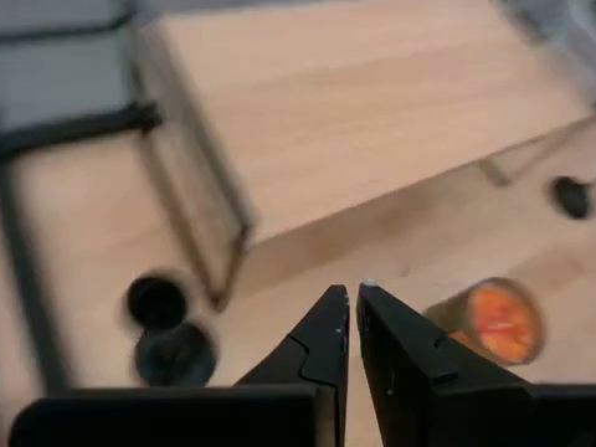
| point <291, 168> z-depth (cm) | 27.1 |
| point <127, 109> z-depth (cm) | 43.0 |
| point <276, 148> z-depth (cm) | 27.5 |
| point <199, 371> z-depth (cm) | 33.5 |
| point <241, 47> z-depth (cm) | 30.6 |
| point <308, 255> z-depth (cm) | 41.2 |
